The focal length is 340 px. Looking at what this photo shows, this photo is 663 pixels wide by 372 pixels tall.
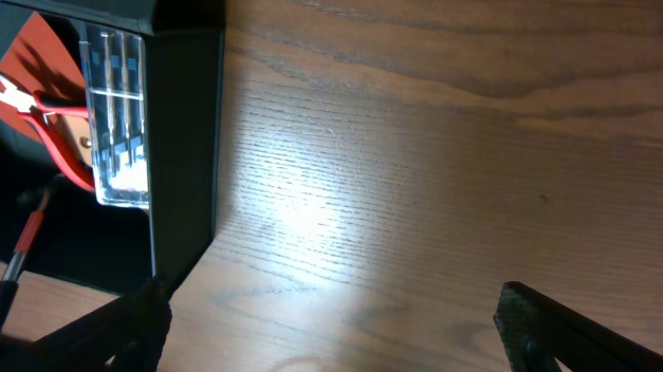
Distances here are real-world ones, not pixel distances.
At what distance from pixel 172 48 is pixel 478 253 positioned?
25.6 centimetres

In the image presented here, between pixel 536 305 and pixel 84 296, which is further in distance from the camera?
pixel 84 296

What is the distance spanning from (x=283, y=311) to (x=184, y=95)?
0.738 ft

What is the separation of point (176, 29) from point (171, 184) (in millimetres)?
93

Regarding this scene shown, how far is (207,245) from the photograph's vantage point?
30.2cm

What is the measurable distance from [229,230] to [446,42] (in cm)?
22.5

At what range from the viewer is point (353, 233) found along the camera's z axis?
28.3 centimetres

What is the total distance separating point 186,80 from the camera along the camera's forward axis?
0.662 ft

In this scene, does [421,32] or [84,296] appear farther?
[84,296]

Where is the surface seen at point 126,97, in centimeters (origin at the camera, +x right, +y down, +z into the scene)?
(-13.7, -5.9, 22.6)

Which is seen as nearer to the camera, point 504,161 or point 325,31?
point 325,31

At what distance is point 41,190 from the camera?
28.8 centimetres

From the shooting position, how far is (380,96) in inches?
9.06

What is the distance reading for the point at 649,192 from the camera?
9.13 inches

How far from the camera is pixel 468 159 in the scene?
240mm

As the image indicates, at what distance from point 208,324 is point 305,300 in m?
0.119

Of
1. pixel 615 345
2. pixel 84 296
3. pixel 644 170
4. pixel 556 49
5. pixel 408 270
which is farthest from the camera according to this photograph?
pixel 84 296

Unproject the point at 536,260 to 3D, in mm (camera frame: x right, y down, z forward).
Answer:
(161, 59, 269)

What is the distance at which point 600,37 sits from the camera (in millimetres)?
196

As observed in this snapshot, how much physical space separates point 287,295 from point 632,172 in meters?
0.286

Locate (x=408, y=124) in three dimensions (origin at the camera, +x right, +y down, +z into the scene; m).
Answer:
(0.053, -0.042, 0.236)

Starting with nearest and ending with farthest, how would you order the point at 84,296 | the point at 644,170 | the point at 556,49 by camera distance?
the point at 556,49
the point at 644,170
the point at 84,296

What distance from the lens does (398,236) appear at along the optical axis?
0.912ft
